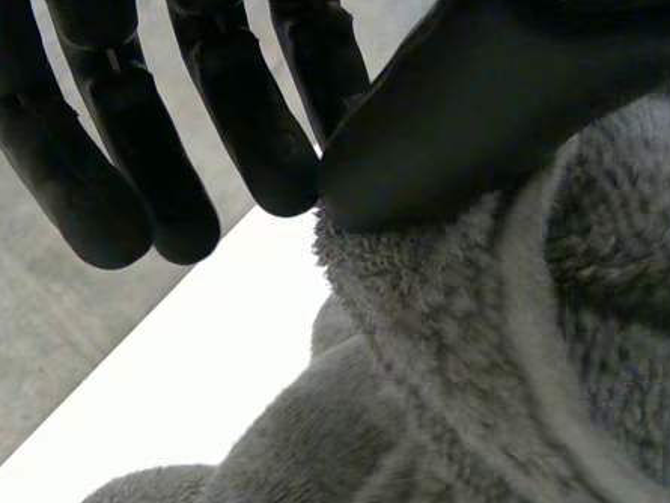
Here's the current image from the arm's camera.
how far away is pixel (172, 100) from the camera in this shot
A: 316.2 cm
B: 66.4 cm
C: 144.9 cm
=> B
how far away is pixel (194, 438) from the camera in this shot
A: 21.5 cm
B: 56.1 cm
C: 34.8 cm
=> C
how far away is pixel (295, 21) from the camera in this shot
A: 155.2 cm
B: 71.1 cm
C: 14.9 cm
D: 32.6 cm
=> C
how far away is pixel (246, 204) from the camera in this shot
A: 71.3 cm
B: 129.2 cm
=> A
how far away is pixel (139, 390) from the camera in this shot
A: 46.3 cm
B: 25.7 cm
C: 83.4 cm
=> A
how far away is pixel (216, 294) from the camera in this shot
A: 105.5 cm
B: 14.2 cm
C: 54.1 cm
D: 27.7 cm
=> C
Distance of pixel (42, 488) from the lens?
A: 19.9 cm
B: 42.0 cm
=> B
